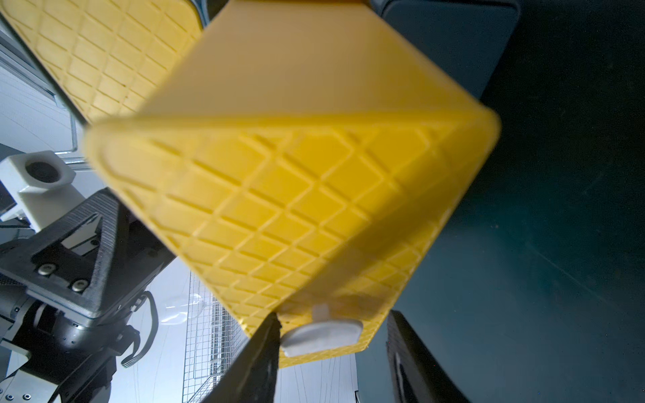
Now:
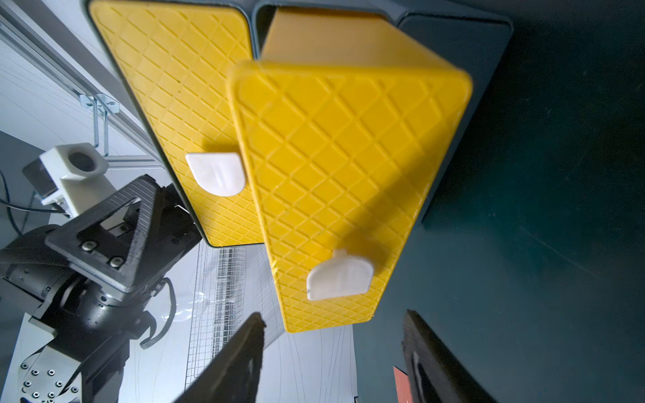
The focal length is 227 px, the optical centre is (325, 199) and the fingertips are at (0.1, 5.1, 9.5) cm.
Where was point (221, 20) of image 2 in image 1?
[164, 8]
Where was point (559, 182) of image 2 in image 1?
[575, 196]
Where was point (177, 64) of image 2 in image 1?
[117, 64]
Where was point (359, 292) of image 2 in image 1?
[347, 344]
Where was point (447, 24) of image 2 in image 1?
[442, 11]
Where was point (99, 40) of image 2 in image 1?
[15, 37]
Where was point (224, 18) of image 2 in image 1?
[167, 7]
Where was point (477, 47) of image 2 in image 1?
[477, 37]
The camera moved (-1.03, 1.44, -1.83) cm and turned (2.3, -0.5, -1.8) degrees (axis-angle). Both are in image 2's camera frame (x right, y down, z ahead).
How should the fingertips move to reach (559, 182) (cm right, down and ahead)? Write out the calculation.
In image 1: (575, 196)
Lens distortion: small
Corrected for the turn = (575, 196) rotated by (-2.3, 0.5, 1.8) degrees = (580, 213)
Parallax in y = 213 − 182 = 31 px
Pixels from centre = 213 − 199 = 14 px
Depth = (focal length × move down − pixels from centre × move ahead) / parallax = (227 × 1.44 − 14 × (-1.83)) / 31 = (326.88 − (-25.62)) / 31 = 352.5 / 31 = 11.4 cm
Right of the camera ≈ 11.9 cm
Down from the camera ≈ -0.8 cm
Offset = (right, down, depth) − fingertips = (11.9, -0.8, 11.4) − (0.1, 5.1, 9.5) = (11.8, -5.9, 1.9) cm
Between the fingers? no
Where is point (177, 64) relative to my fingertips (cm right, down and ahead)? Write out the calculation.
In image 1: (117, 64)
Lens distortion: small
Corrected for the turn = (117, 64) rotated by (-2.3, 0.5, 1.8) degrees = (129, 71)
Parallax in x = 129 − 177 = -48 px
Pixels from centre = 129 − 325 = -196 px
Depth = (focal length × move right − pixels from centre × move ahead) / parallax = (227 × (-1.03) − (-196) × (-1.83)) / (-48) = (-233.81 − 358.68) / (-48) = -592.49 / (-48) = 12.3 cm
Right of the camera ≈ -8.0 cm
Down from the camera ≈ -6.8 cm
Offset = (right, down, depth) − fingertips = (-8.0, -6.8, 12.3) − (0.1, 5.1, 9.5) = (-8.1, -11.9, 2.8) cm
Between the fingers? no
